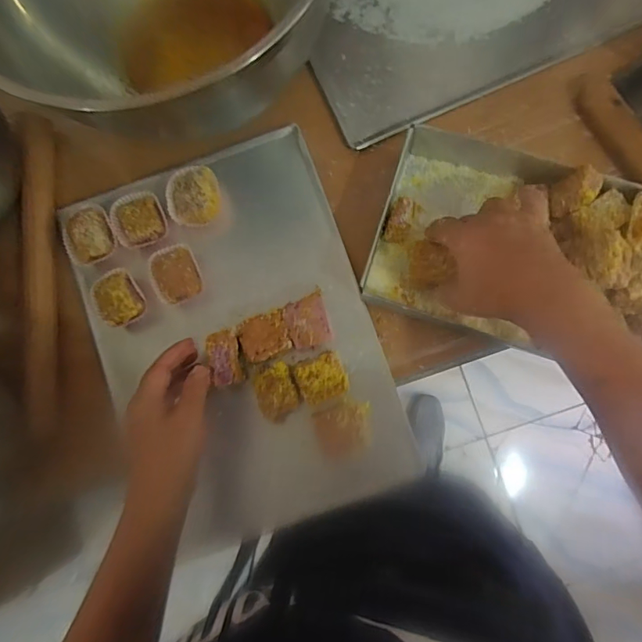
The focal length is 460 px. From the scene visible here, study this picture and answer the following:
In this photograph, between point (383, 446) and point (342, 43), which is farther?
point (342, 43)

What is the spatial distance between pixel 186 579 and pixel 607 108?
57.7cm

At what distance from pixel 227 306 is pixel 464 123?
29.5 centimetres

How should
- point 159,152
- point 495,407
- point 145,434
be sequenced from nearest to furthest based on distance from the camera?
point 145,434, point 159,152, point 495,407

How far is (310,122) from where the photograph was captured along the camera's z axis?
0.464 m

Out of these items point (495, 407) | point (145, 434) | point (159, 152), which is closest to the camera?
point (145, 434)

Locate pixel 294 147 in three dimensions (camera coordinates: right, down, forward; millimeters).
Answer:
(-26, -170, 464)

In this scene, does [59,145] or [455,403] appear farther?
[455,403]

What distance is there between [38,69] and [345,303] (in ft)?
1.126

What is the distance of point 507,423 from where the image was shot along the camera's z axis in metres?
1.189

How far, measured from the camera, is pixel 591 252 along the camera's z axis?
0.369 m

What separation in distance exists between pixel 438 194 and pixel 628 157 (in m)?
0.177

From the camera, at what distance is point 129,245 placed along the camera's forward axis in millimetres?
450

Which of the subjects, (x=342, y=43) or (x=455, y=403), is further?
(x=455, y=403)

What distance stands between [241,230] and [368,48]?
22.2cm

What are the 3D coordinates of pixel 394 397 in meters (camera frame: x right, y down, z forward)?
(0.068, 0.071, 0.423)

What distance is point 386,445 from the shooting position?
0.418 metres

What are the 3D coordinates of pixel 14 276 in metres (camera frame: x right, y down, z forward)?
(-0.305, -0.043, 0.478)

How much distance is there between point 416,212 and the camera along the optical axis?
0.441 metres

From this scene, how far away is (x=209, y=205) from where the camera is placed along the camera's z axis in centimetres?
44.6

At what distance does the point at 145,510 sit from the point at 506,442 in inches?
42.29

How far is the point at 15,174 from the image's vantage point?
1.508 ft

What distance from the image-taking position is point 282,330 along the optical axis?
42.0 cm
